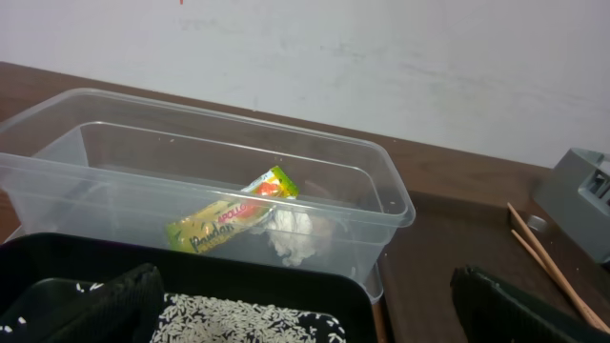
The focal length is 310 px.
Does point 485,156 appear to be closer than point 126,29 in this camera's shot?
No

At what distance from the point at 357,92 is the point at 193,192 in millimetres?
439

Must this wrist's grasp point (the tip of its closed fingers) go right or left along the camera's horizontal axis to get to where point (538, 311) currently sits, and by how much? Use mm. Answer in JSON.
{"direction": "right", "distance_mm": 48}

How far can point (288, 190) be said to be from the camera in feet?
1.060

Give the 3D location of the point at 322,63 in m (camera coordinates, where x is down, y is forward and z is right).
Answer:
(-0.195, 0.553, 0.027)

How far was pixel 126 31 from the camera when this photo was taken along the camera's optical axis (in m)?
0.525

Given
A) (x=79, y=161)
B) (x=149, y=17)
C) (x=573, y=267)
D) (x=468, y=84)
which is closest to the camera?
(x=79, y=161)

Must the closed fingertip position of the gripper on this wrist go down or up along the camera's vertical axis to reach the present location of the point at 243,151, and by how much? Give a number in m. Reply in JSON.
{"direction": "up", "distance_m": 0.057}

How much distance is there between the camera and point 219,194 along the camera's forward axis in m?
0.215

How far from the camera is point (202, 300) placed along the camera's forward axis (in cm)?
24.8

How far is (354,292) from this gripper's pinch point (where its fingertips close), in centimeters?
16.8

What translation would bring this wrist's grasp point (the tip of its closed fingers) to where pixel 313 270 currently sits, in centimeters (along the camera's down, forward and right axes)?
(5.1, 17.1, 0.6)

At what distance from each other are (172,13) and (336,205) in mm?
423

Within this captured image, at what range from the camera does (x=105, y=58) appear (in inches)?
21.60

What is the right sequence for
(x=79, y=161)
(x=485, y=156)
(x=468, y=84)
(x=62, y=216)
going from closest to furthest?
(x=62, y=216) → (x=79, y=161) → (x=468, y=84) → (x=485, y=156)

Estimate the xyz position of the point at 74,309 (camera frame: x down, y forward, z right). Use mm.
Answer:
(29, 66, -50)

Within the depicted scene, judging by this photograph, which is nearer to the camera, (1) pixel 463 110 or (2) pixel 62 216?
(2) pixel 62 216

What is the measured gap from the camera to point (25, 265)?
0.724 ft

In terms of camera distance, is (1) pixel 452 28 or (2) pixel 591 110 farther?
(2) pixel 591 110

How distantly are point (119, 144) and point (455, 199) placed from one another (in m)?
0.444

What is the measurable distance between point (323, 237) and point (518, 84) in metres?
0.556

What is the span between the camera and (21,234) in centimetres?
25.4

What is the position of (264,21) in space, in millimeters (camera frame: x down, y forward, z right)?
(-253, 516, -73)

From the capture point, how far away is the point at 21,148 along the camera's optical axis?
0.756 ft

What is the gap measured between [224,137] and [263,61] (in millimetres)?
274

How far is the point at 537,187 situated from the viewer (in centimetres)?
57.8

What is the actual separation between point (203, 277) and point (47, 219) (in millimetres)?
126
